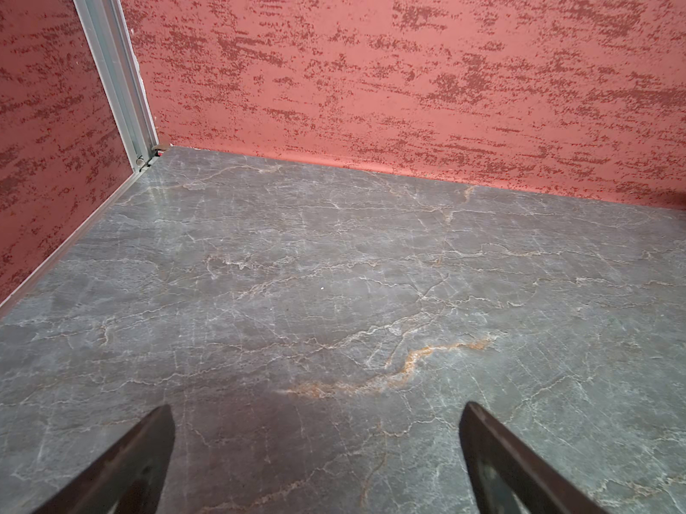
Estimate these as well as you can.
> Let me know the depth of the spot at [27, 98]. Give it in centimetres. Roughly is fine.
25 cm
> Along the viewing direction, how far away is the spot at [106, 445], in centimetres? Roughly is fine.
15 cm
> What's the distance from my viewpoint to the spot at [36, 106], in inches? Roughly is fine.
10 in
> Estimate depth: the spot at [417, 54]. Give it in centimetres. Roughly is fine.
36 cm
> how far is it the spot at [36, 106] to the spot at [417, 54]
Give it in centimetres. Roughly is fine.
41 cm
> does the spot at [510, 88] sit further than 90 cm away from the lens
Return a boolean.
false
